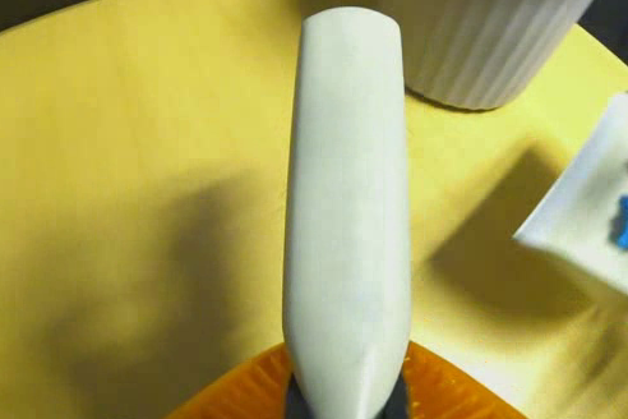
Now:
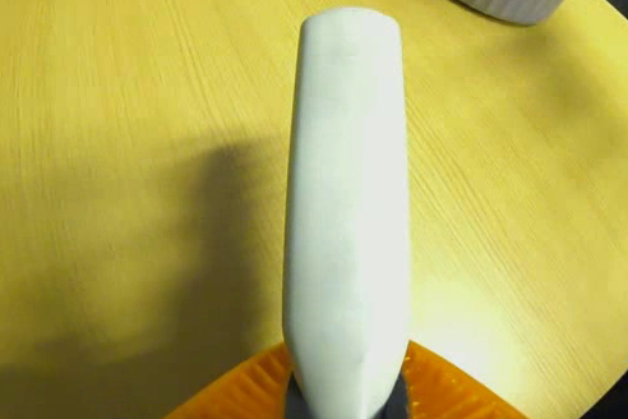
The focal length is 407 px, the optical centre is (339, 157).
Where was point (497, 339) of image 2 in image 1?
hidden
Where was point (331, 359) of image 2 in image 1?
on the gripper
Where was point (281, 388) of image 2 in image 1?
on the gripper
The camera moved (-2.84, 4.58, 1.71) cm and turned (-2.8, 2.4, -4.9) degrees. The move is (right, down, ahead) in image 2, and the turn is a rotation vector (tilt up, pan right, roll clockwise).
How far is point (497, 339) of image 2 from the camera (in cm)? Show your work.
In image 1: hidden, so can't triangulate
Depth ≈ 21.4 cm
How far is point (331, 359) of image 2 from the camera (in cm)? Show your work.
In image 1: it moves with the camera, so can't triangulate
Depth ≈ 9.4 cm
